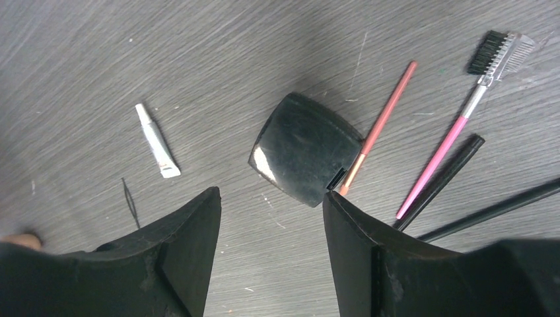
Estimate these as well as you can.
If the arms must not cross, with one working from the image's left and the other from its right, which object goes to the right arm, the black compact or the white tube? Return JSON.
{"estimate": "the black compact"}

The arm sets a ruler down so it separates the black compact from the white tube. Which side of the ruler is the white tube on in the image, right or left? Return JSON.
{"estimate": "left"}

